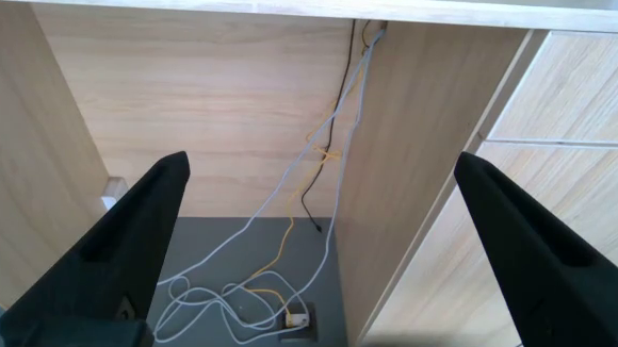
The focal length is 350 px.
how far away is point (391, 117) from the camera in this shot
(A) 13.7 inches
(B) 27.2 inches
B
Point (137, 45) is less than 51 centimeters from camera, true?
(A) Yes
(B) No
B
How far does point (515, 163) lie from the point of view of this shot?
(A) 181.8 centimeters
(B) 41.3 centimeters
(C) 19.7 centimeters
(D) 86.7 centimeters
B
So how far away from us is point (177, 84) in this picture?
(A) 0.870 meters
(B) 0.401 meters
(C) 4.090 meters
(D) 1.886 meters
A
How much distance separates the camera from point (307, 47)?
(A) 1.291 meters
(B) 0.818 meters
B
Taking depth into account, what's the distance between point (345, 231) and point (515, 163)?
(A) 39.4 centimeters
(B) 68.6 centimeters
B
